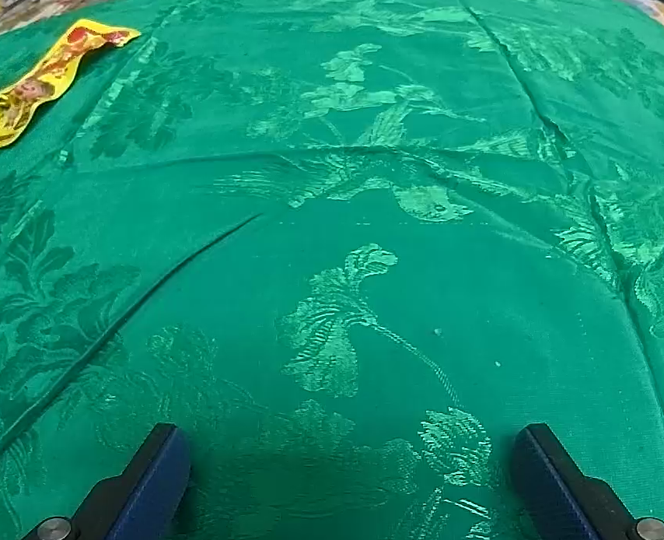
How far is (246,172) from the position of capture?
19.5 centimetres

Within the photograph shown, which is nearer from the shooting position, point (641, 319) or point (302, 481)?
point (302, 481)

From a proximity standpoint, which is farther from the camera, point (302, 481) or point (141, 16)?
point (141, 16)

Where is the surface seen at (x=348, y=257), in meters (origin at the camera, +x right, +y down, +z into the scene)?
(0.006, -0.004, 0.161)

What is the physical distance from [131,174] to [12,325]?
3.40 inches

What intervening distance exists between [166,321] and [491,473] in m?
0.106

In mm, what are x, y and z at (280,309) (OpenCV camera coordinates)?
(-16, 12, 148)

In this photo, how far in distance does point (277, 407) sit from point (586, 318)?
100 mm

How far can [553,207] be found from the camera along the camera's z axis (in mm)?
176

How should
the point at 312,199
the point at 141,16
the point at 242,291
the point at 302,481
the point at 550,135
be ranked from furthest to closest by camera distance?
the point at 141,16 → the point at 550,135 → the point at 312,199 → the point at 242,291 → the point at 302,481

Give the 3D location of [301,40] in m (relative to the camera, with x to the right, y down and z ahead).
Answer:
(-0.021, -0.151, 0.293)

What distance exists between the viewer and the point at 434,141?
20.6 cm

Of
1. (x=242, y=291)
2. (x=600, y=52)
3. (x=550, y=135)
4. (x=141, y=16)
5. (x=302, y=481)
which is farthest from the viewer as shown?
(x=141, y=16)

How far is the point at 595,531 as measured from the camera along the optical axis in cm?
6.7

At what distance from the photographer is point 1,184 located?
0.212m

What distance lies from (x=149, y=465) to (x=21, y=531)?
59 millimetres

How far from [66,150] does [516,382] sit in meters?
0.238

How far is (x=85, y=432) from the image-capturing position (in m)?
0.121

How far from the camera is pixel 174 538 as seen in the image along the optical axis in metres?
0.102

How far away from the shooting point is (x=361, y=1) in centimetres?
35.1

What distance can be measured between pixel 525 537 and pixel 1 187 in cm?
27.3

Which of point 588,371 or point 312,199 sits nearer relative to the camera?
point 588,371

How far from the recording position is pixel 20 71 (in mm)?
329
